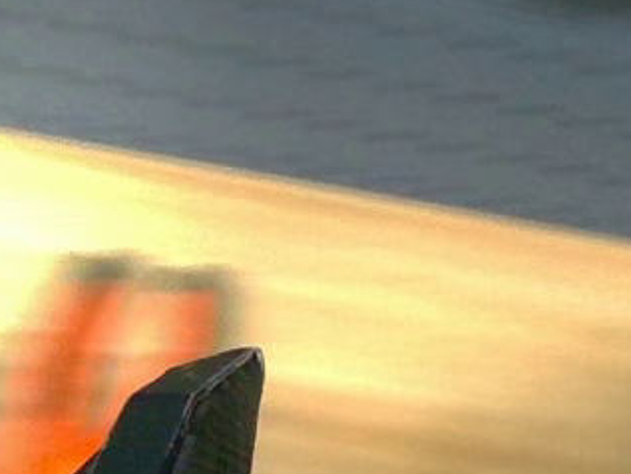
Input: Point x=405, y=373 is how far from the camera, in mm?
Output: around 303 millimetres
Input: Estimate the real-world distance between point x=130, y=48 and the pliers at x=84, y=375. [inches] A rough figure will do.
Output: around 5 inches
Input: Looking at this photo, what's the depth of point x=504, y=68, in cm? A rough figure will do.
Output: around 32 centimetres
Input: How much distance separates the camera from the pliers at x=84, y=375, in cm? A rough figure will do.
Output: around 29 centimetres
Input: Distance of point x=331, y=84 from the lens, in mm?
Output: around 336 millimetres
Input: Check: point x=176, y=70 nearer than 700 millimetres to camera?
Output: yes
